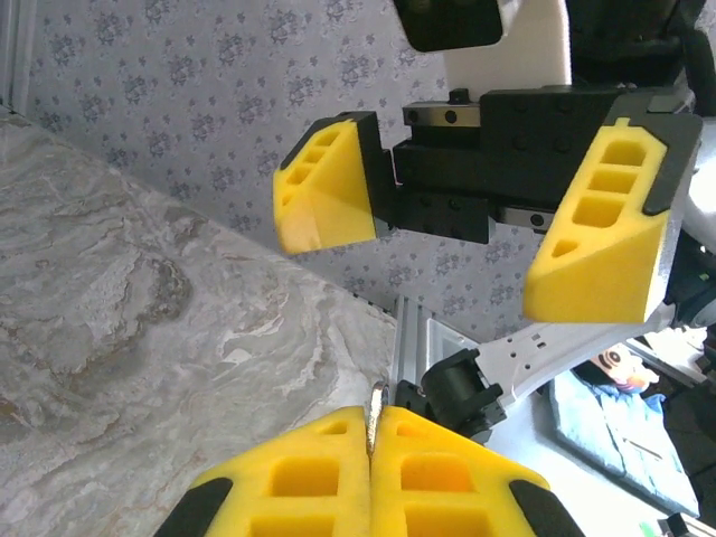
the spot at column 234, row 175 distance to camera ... 29 in.
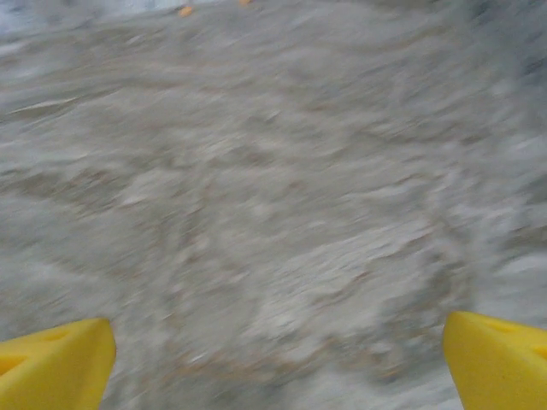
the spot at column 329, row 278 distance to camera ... 9 in.
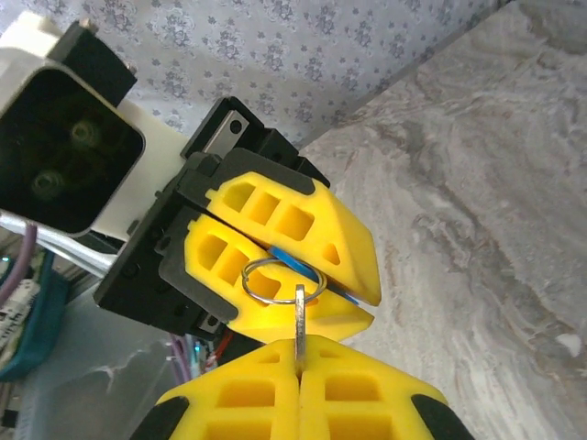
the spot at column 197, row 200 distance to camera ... 5 in.
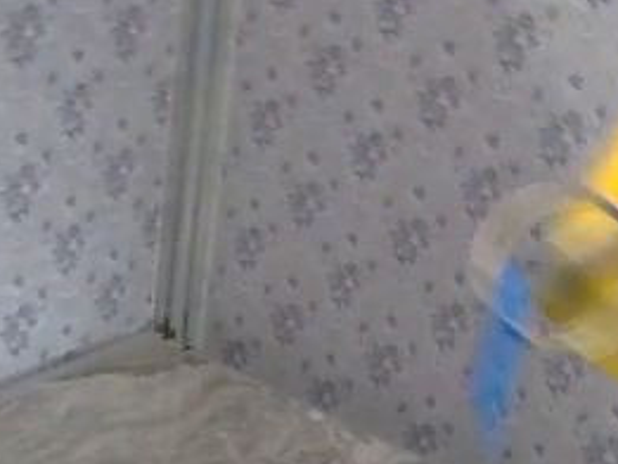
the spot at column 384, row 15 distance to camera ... 33 in.
